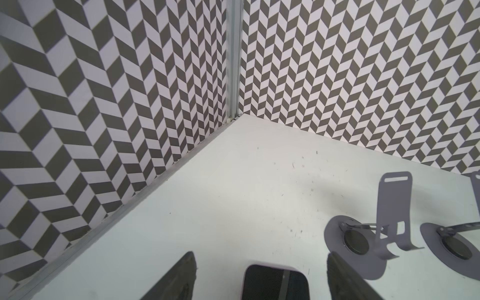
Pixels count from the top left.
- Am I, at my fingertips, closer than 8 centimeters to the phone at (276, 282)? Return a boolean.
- false
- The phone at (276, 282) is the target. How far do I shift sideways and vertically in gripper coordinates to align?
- 1.9 centimeters to the right and 10.2 centimeters down
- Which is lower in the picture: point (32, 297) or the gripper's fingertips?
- point (32, 297)
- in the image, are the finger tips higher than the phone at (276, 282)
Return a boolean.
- true
